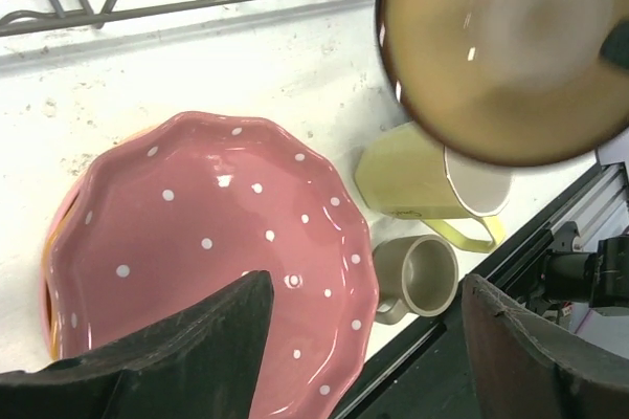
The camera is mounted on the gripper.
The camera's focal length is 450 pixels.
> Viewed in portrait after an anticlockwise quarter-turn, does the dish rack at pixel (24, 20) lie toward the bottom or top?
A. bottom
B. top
A
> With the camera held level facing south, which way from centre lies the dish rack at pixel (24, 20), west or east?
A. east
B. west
A
